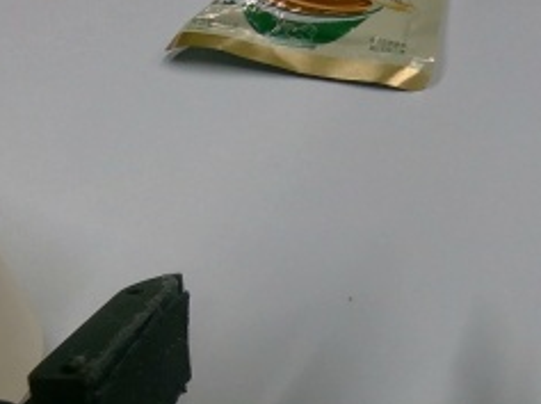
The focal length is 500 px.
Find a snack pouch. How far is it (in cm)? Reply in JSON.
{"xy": [343, 37], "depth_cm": 22.7}
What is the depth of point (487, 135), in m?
0.201
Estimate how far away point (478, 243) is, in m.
0.164
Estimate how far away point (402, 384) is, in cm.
13.3
